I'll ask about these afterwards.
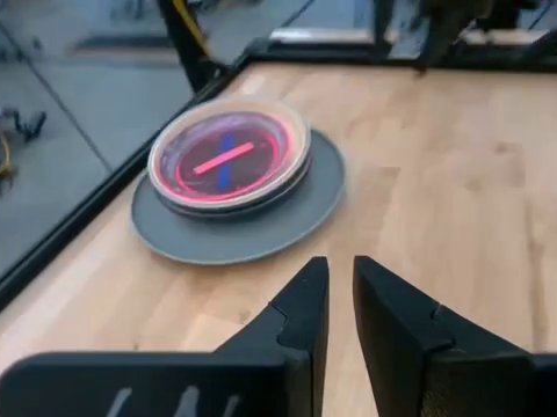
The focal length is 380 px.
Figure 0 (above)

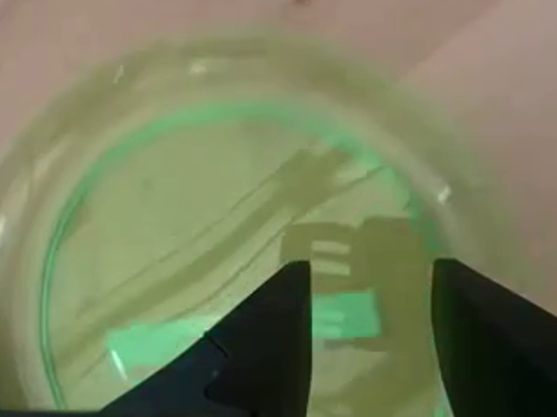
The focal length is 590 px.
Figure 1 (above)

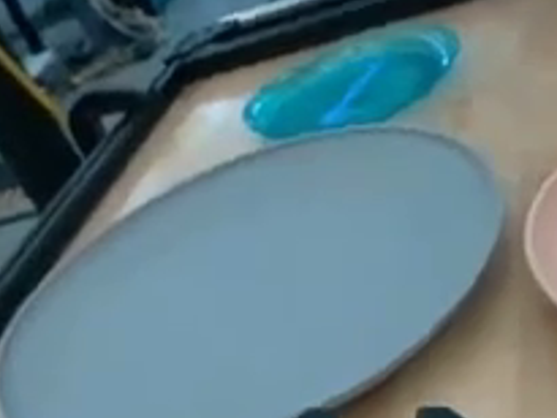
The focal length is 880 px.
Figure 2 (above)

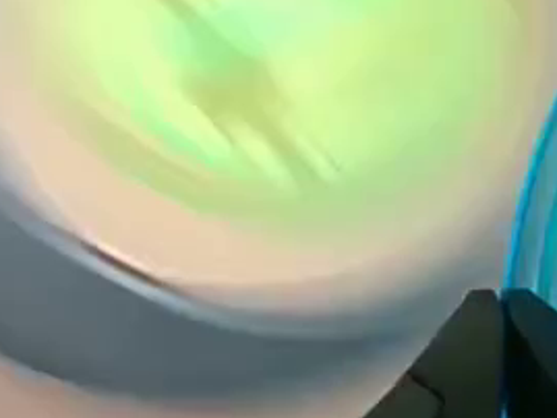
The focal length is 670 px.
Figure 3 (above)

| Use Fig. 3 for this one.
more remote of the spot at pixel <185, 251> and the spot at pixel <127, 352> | The spot at pixel <127, 352>. |
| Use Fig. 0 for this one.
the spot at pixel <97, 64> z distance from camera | 331.7 cm. |
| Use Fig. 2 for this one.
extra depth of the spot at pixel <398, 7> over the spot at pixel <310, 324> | 33.7 cm. |
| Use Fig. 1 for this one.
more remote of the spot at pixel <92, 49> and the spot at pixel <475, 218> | The spot at pixel <92, 49>. |
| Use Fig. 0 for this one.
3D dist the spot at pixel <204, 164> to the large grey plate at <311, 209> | 14.4 cm. |
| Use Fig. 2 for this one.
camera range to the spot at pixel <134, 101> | 73.7 cm. |
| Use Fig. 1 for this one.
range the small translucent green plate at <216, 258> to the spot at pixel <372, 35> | 7.4 cm. |
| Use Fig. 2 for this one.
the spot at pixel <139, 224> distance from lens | 54.4 cm. |
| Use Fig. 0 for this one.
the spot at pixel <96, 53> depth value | 351.8 cm. |
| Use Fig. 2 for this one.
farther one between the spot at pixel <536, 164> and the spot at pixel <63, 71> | The spot at pixel <63, 71>. |
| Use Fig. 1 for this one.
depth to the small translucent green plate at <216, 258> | 16.5 cm. |
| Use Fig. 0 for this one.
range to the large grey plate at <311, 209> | 42.7 cm. |
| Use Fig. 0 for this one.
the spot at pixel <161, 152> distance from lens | 47.3 cm. |
